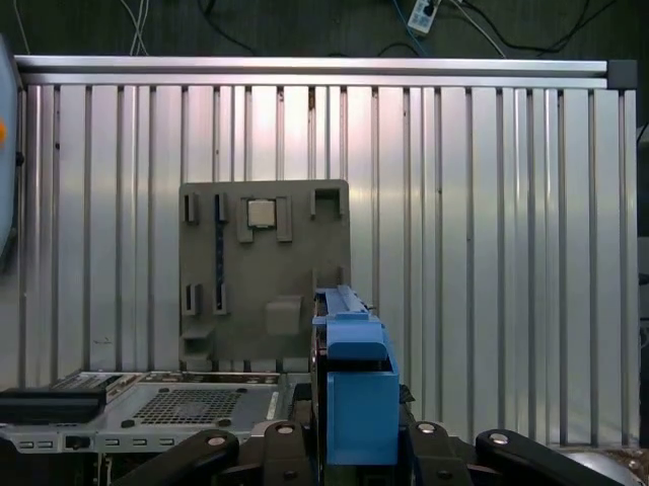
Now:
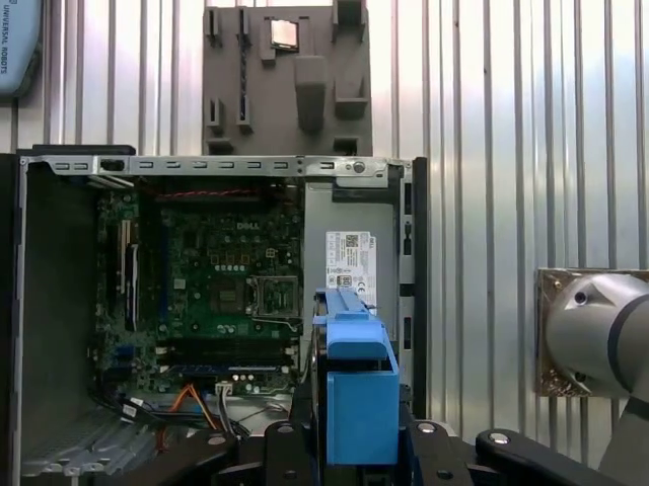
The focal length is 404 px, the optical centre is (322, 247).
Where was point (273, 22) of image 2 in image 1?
[250, 203]
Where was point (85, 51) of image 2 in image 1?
[61, 226]
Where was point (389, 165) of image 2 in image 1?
hidden
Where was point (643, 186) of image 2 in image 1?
[626, 358]
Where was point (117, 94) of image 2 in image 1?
[93, 271]
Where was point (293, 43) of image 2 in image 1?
[271, 222]
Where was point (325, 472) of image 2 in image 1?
on the gripper
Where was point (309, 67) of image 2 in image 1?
[280, 317]
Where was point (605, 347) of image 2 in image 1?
out of view
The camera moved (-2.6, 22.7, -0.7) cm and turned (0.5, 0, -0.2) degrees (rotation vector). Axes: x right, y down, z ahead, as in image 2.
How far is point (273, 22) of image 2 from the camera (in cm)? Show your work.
Match in image 1: (250, 203)
Lens distortion: small
Without the rotation = (250, 203) rotated by (-0.5, 0, 0.2) degrees = (250, 206)
Disparity in y = 206 - 22 = 184 px
Pixels from centre = 206 - 247 = -41 px
Depth = (focal length * move down - pixels from centre * move ahead) / disparity = (404 * 22.7 - (-41) * (-0.7)) / 184 = (9170.8 - 28.7) / 184 = 9142.1 / 184 = 49.7 cm
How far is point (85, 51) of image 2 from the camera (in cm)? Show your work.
Match in image 1: (61, 226)
Lens distortion: small
Without the rotation = (61, 226) rotated by (-0.5, 0, 0.2) degrees = (61, 229)
Disparity in y = 229 - 51 = 178 px
Pixels from centre = 229 - 247 = -18 px
Depth = (focal length * move down - pixels from centre * move ahead) / disparity = (404 * 22.7 - (-18) * (-0.7)) / 178 = (9170.8 - 12.6) / 178 = 9158.2 / 178 = 51.5 cm
